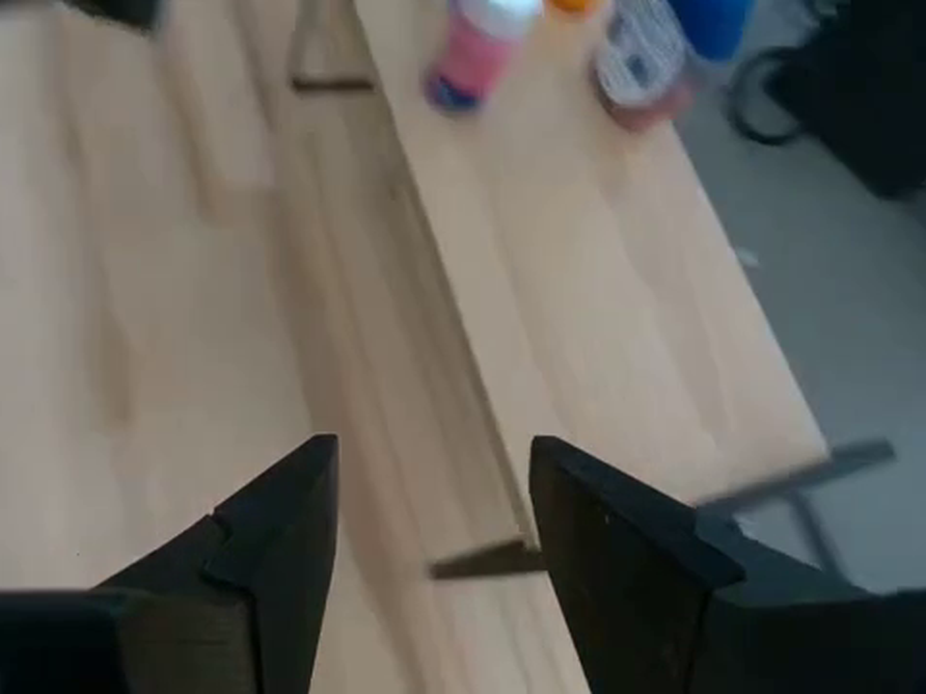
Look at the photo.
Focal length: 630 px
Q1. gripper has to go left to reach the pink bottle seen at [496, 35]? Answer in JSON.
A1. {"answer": false}

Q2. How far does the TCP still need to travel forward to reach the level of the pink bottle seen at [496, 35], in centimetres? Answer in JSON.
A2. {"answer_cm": 24.9}

